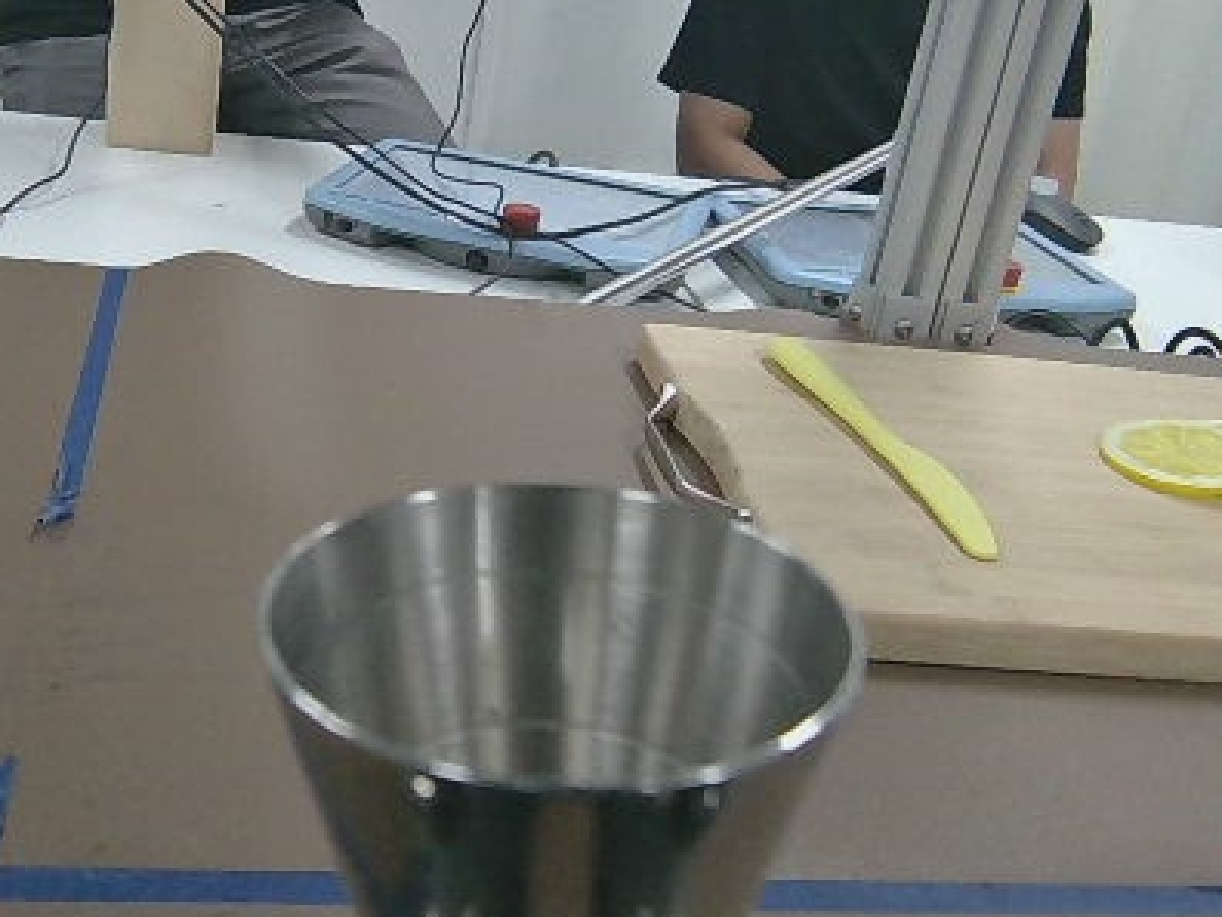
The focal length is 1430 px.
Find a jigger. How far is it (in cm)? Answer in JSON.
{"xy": [566, 699], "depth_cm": 17.6}
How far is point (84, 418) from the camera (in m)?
0.529
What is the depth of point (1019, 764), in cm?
40.3
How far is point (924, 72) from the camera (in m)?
0.672
